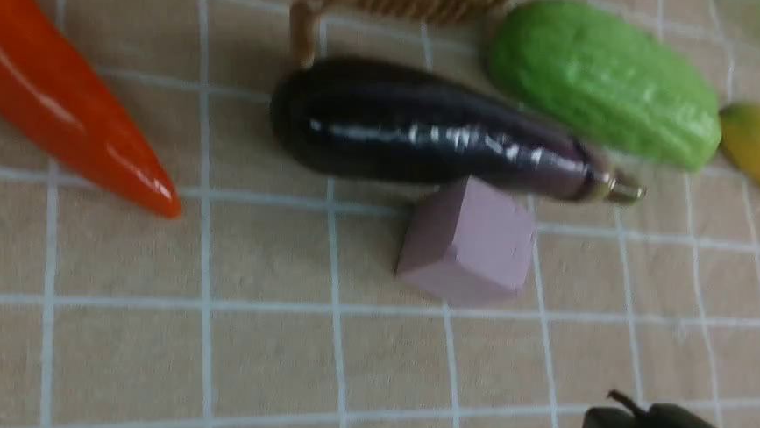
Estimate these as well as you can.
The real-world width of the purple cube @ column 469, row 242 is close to 4.9 centimetres.
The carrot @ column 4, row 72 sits 23.1 centimetres from the camera.
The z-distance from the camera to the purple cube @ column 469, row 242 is 27.3 centimetres.
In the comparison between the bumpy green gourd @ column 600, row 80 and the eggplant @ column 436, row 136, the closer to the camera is the eggplant.
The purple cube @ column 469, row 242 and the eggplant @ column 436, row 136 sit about 3.8 centimetres from each other.
